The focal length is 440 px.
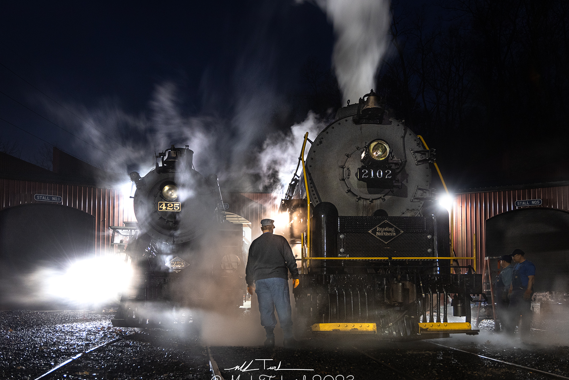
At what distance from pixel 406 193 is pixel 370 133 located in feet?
3.45

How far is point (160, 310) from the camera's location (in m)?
8.10

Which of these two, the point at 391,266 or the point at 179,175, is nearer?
the point at 391,266

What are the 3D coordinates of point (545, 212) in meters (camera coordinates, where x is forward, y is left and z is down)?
(13.09, -7.75, 0.66)

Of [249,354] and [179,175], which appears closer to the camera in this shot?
[249,354]

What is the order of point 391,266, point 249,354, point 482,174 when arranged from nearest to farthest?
point 249,354
point 391,266
point 482,174

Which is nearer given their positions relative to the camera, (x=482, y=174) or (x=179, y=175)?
(x=179, y=175)

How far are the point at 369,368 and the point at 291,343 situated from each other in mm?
1356

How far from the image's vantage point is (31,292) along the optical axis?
1356 cm

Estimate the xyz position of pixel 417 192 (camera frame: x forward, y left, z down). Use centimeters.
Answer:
(663, -199, 4)

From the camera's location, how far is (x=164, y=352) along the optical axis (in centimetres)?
527

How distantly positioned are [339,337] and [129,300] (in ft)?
13.0

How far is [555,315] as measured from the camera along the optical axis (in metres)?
10.0

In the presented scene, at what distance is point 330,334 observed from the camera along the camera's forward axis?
5.55m

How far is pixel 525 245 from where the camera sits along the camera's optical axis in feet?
44.3

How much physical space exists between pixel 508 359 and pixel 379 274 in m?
1.73

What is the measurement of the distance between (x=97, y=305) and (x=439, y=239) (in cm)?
1042

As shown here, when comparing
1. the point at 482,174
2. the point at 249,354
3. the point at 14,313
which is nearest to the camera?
the point at 249,354

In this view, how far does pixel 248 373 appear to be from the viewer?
4206mm

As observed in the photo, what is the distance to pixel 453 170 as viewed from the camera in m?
28.5

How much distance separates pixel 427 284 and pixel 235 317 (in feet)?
13.9

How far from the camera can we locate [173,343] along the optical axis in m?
5.91

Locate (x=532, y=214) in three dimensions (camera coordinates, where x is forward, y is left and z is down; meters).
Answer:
(13.32, -7.46, 0.73)
